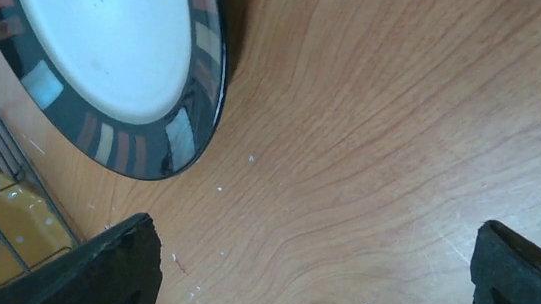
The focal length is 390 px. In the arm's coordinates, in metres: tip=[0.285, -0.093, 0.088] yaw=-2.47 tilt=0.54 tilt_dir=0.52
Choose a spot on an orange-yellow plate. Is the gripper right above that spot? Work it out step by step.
Orange-yellow plate: at (22, 237)
Spot straight below the gripper: (418, 112)
Offset right in the picture ~ -0.362 m
Offset up in the picture ~ -0.200 m
Picture right, in the arm's axes = (cos(yaw), sin(yaw)) = (cos(-2.47), sin(-2.47)) = (-0.783, -0.622)
Picture up, in the arm's axes = (-sin(yaw), cos(yaw)) = (0.622, -0.783)
Move = offset right * picture right + offset up * picture up = -0.362 * (-0.783, -0.622) + (-0.200) * (0.622, -0.783) = (0.159, 0.382) m
Target = tip + move = (0.285, -0.093) + (0.159, 0.382) = (0.444, 0.289) m
Length of the move = sqrt(0.159**2 + 0.382**2) = 0.414 m
Lined up (within 0.02 m)? 0.414 >= 0.02, so no
